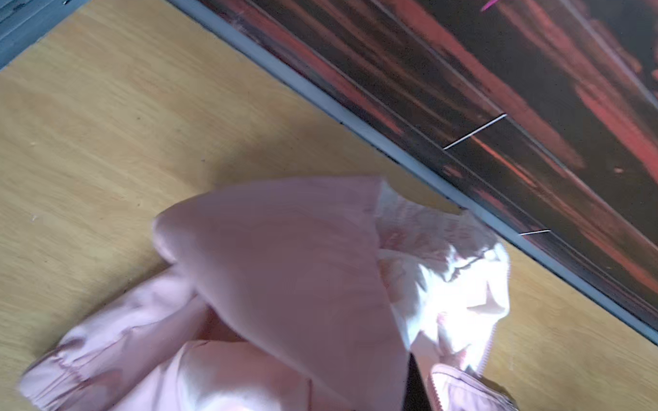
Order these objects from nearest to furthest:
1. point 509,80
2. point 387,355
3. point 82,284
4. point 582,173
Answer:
point 387,355, point 509,80, point 82,284, point 582,173

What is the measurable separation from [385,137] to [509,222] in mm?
256

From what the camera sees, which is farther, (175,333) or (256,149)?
(256,149)

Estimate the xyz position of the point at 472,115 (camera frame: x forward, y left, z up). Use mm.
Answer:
(351, -169, 98)

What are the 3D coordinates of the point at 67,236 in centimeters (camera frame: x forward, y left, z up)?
(31.6, 21.0, -2.2)

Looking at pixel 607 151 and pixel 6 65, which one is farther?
pixel 6 65

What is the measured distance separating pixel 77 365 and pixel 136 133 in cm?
18.7

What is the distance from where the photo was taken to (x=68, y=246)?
31.5 centimetres

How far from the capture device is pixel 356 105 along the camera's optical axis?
44.0 cm

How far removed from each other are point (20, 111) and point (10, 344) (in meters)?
0.175

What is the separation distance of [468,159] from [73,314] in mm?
429

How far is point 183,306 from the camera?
300mm

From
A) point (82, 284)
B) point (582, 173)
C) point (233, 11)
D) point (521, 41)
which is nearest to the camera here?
point (521, 41)

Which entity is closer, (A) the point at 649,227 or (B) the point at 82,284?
(B) the point at 82,284

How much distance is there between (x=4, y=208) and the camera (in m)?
0.308

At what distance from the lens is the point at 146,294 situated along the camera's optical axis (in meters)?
0.294

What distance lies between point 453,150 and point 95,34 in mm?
407

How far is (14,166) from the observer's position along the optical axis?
0.316 meters

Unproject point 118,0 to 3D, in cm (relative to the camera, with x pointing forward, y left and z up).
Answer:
(37.1, 21.0, 19.8)

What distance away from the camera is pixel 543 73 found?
265 millimetres

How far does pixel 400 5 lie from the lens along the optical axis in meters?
0.286

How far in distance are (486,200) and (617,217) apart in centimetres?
17.2

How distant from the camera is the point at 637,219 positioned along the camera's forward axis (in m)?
0.354
